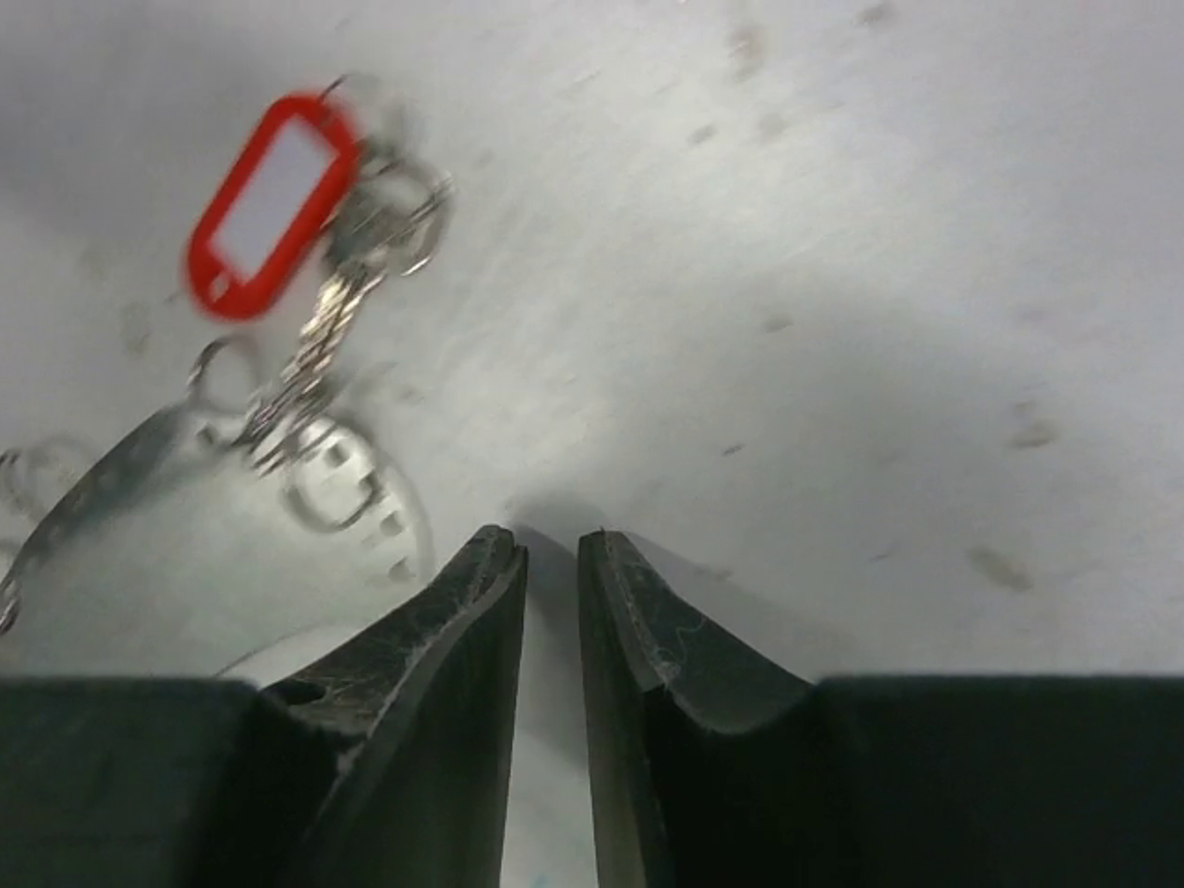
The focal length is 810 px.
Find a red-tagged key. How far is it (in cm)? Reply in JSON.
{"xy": [296, 167], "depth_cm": 15.2}
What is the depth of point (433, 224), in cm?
15.0
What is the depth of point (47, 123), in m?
0.17
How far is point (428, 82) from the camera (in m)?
0.15
